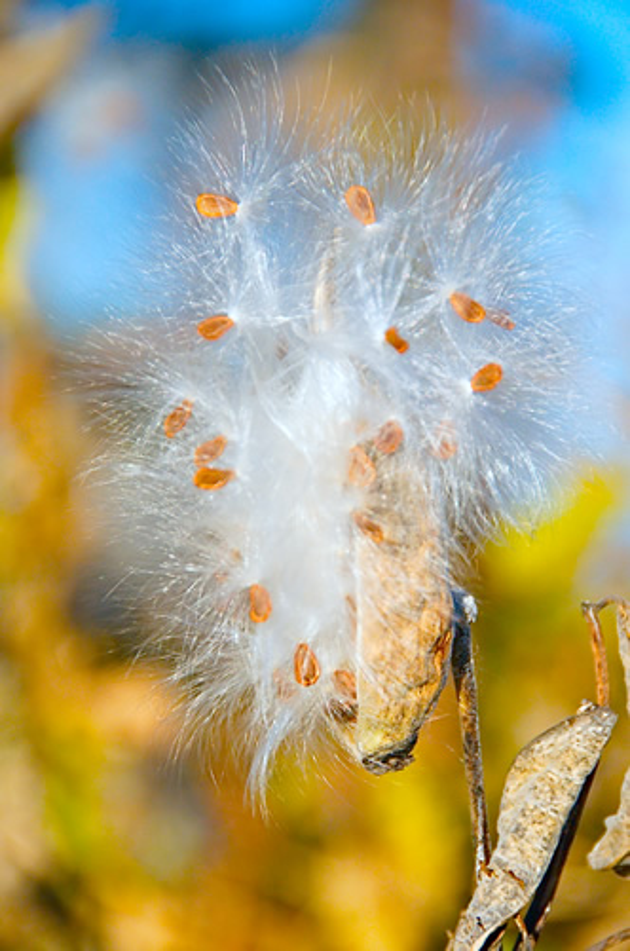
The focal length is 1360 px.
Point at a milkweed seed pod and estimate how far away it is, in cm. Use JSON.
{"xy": [334, 414], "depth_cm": 22.0}
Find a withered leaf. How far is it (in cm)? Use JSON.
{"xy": [534, 819], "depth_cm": 19.8}
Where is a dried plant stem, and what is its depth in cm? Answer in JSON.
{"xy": [471, 733], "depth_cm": 20.1}
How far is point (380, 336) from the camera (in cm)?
22.4
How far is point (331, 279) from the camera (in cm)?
22.6
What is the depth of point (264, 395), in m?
0.23
